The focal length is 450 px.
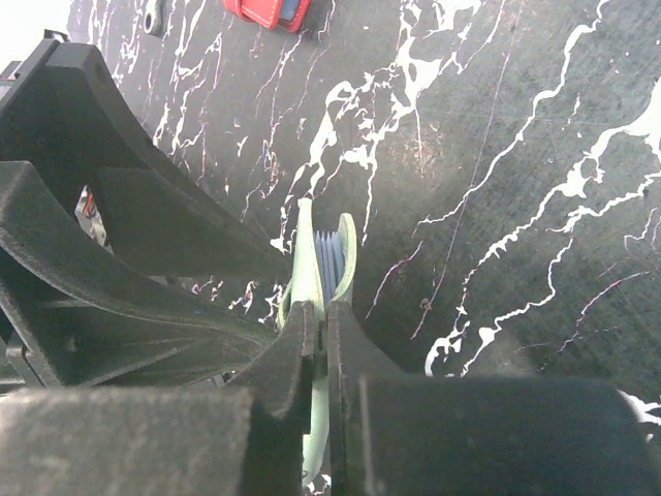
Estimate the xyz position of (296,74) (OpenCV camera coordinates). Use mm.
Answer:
(-21, -106, 276)

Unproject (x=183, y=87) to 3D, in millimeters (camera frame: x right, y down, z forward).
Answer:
(-126, -138, 384)

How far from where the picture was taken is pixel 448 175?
0.202 metres

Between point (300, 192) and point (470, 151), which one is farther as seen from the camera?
point (300, 192)

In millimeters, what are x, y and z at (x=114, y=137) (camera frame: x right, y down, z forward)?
(-77, -39, 158)

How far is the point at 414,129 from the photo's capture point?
0.703 feet

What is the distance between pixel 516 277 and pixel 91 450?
0.172m

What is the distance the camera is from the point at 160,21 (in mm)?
413

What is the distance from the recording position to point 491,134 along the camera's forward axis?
0.613ft

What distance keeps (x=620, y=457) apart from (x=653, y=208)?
142 mm

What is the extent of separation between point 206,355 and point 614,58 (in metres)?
0.183

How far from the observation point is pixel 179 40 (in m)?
0.389

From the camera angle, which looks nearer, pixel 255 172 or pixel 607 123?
pixel 607 123

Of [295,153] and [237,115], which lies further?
[237,115]

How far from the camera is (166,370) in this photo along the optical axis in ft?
0.568

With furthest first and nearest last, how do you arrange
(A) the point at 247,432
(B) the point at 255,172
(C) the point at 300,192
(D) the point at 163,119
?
1. (D) the point at 163,119
2. (B) the point at 255,172
3. (C) the point at 300,192
4. (A) the point at 247,432

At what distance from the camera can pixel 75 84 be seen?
14.5 centimetres

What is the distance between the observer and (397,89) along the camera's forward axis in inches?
8.72

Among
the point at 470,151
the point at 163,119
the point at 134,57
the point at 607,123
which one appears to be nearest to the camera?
the point at 607,123

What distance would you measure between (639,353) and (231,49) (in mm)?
310

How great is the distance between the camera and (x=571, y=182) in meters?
0.165

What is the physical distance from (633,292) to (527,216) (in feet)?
0.150
